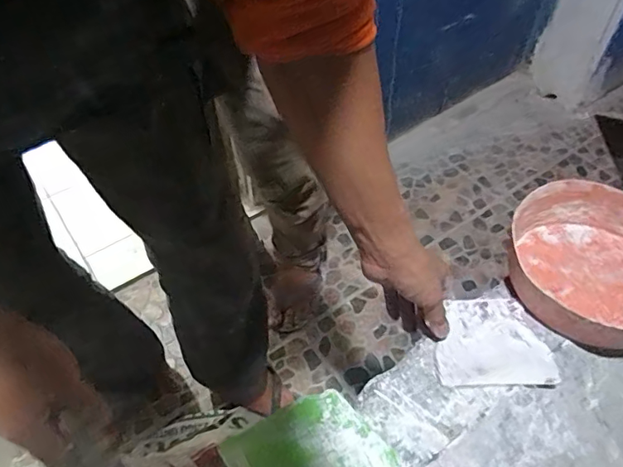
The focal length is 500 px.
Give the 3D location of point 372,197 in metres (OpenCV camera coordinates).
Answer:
(0.055, -0.032, 0.447)

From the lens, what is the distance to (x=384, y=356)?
104.3cm

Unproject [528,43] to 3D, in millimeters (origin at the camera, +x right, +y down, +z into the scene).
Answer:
(681, -594, 1554)

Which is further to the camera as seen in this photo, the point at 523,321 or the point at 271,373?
the point at 271,373

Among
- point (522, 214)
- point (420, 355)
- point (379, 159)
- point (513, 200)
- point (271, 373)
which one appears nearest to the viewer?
point (379, 159)

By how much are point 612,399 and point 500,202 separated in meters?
0.853

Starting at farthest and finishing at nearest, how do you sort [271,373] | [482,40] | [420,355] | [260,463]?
[482,40] → [271,373] → [420,355] → [260,463]

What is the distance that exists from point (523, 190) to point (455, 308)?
91.1 centimetres

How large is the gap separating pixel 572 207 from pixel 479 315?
0.702 feet

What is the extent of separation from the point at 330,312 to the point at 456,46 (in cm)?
93.9

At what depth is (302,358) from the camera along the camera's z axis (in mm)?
1047

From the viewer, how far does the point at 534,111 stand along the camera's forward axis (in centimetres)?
158.1

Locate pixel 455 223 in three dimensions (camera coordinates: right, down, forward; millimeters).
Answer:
(377, -27, 1302)

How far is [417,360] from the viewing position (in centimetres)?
54.8

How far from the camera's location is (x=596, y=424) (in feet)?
1.819

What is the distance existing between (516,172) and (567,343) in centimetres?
95.3

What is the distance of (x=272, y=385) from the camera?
956 millimetres

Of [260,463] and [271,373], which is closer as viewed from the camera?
[260,463]

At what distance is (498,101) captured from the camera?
1.600 meters

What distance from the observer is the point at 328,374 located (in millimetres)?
1018

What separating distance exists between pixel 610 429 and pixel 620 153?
1164 mm

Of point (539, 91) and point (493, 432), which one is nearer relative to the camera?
point (493, 432)

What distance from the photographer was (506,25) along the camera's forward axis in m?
1.486
